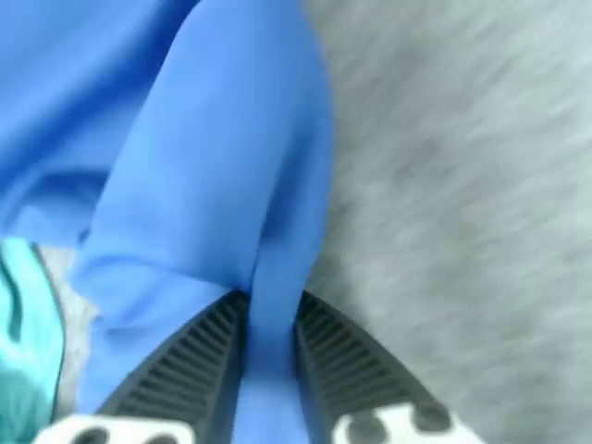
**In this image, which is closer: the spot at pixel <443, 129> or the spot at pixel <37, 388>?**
spot at pixel <443, 129>

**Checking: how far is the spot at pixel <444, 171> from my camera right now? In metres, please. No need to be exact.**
0.18

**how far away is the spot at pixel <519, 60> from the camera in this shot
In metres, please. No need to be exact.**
0.17

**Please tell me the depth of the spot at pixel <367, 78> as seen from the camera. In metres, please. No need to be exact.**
0.17

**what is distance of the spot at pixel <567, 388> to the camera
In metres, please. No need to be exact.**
0.19

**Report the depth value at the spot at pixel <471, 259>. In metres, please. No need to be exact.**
0.18

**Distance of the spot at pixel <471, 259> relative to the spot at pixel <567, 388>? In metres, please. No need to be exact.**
0.07

